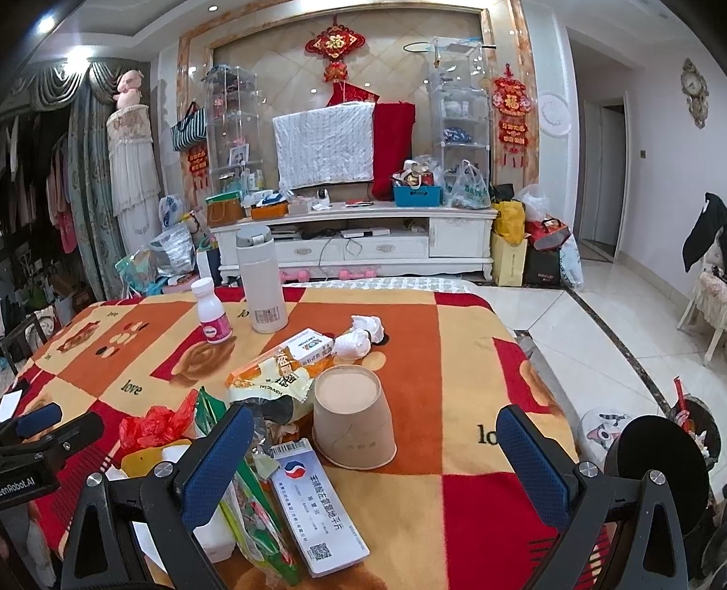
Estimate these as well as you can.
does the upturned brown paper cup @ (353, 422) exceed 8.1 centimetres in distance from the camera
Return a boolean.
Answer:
true
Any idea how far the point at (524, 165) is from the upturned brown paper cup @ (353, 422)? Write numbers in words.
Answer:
two hundred twenty-two centimetres
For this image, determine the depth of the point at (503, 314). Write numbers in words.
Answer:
one hundred forty-four centimetres
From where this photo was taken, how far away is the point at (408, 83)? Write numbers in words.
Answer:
one hundred seventy-three centimetres
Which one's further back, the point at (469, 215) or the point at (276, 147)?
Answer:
the point at (276, 147)
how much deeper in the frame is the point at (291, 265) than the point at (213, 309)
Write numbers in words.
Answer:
one hundred fifty-two centimetres
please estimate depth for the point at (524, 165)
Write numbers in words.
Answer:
one hundred seventy-five centimetres
